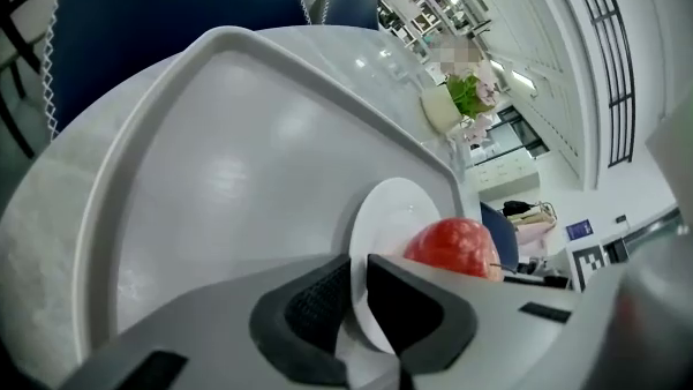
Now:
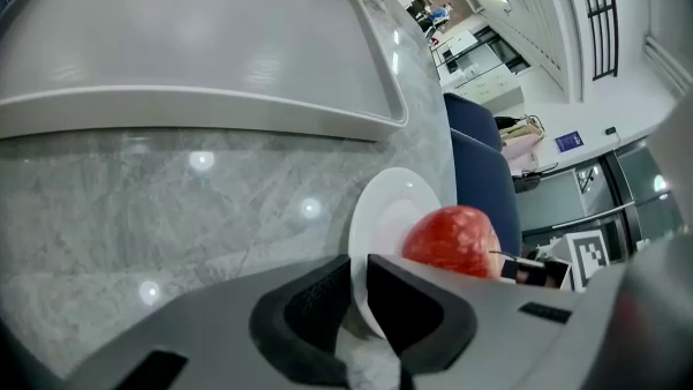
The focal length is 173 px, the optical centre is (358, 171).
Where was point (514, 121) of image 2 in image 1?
[528, 207]
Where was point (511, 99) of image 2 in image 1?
[527, 184]
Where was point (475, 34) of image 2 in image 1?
[499, 113]
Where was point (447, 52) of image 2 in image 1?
hidden
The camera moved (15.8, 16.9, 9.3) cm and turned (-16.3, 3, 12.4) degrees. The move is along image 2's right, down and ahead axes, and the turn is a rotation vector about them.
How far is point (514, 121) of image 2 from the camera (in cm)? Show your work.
Same point in image 1: (528, 207)
Lens distortion: too large to triangulate
Estimated depth ≈ 233.4 cm
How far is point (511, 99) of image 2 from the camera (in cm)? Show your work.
Same point in image 1: (527, 184)
Lens distortion: too large to triangulate
Estimated depth ≈ 272.7 cm
